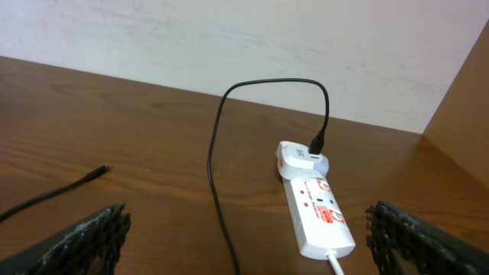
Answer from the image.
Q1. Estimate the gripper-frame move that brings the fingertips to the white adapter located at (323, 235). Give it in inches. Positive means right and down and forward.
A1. (+3.6, +5.9, +5.5)

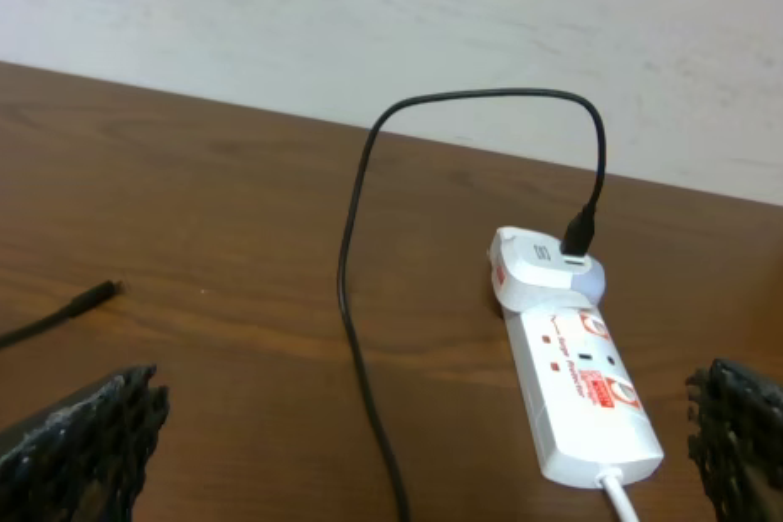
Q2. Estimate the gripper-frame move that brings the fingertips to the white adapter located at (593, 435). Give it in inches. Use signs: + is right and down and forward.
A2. (+3.6, +5.9, +5.5)

